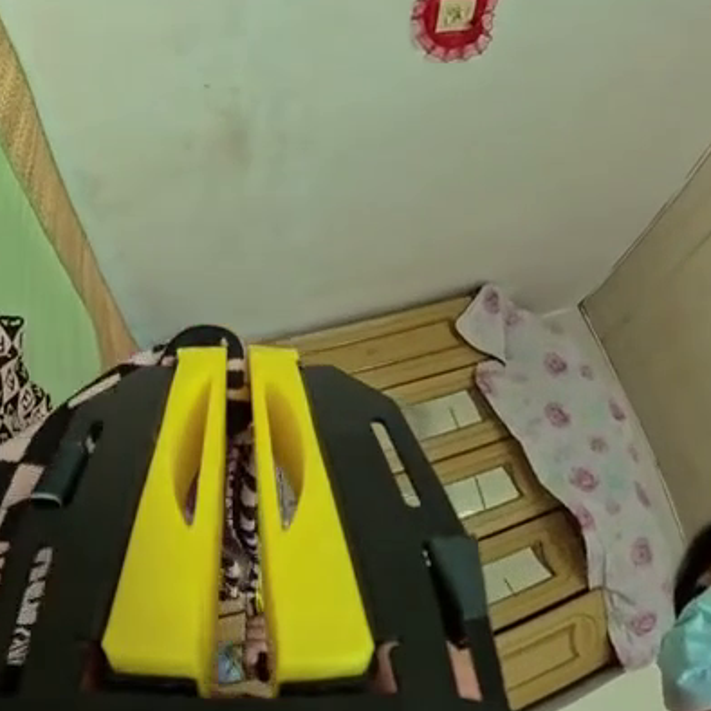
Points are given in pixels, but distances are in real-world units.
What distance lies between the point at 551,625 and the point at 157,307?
2.27 m

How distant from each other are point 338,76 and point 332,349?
1.45m

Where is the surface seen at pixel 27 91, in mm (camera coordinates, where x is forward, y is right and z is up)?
(967, -772, 671)

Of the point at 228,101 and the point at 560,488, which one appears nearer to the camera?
the point at 228,101

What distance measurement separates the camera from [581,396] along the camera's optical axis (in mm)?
2631

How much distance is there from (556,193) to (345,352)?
129.8 cm

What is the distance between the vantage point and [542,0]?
4.349ft

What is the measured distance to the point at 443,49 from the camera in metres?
1.39

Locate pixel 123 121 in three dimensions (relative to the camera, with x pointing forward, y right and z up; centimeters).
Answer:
(120.1, -60.9, 65.3)

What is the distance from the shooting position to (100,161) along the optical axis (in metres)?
1.27

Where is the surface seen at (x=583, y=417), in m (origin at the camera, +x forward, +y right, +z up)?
(2.553, 1.205, -0.313)

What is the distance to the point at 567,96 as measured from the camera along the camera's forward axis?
174.8 cm

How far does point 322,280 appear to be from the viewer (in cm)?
227.7

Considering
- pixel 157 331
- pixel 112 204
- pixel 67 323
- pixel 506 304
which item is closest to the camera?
pixel 67 323

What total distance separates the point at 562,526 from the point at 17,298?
246.8cm

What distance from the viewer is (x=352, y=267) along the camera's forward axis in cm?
228.2

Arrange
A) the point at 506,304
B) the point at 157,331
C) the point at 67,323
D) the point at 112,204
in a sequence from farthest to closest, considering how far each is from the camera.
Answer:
1. the point at 506,304
2. the point at 157,331
3. the point at 112,204
4. the point at 67,323

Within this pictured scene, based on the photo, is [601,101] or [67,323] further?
[601,101]

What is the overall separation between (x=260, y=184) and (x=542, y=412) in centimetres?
177.4

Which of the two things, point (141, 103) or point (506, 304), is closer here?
point (141, 103)

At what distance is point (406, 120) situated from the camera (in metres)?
1.60

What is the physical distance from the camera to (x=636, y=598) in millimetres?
2134

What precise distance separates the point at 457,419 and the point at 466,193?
108.7 centimetres
